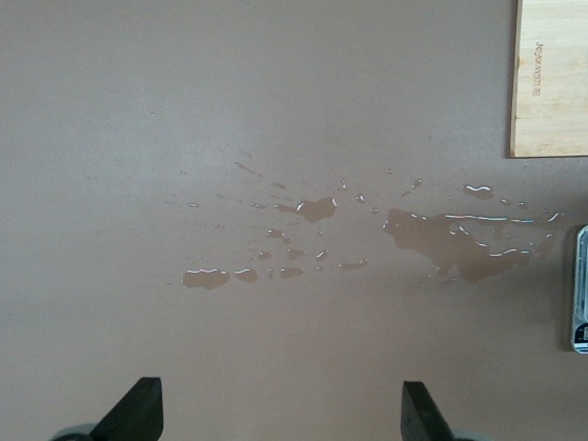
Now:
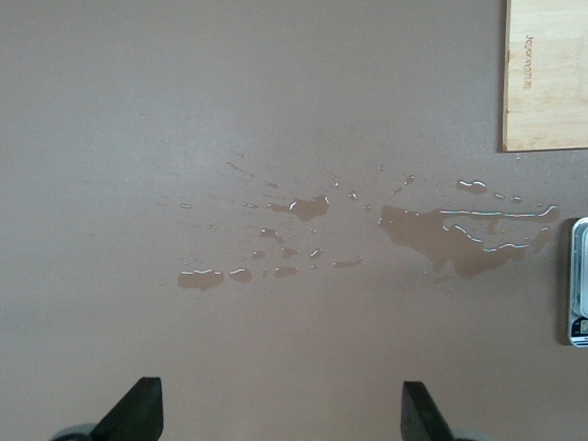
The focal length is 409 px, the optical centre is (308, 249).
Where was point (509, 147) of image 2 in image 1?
[517, 153]
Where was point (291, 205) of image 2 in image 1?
[299, 206]
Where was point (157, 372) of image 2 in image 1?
[158, 371]
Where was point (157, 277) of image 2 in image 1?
[162, 275]
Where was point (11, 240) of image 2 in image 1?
[17, 235]
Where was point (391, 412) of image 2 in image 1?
[394, 414]
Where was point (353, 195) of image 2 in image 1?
[361, 197]
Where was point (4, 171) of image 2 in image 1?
[12, 166]
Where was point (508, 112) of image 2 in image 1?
[516, 118]
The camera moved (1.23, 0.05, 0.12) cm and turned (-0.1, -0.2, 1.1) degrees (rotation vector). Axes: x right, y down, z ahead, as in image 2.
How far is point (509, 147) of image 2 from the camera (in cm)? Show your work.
Same point in image 1: (517, 153)
Lens distortion: small
Without the rotation = (517, 153) rotated by (0.1, 0.2, -1.1) degrees = (517, 148)
Parallax in x = 517 - 509 = 8 px, too small to triangulate
Depth ≈ 59.1 cm
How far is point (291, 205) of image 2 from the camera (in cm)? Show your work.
Same point in image 1: (299, 206)
Lens distortion: small
Without the rotation = (299, 206) rotated by (0.1, 0.2, -1.1) degrees = (300, 205)
Parallax in x = 300 - 291 = 9 px, too small to triangulate
Depth ≈ 61.7 cm
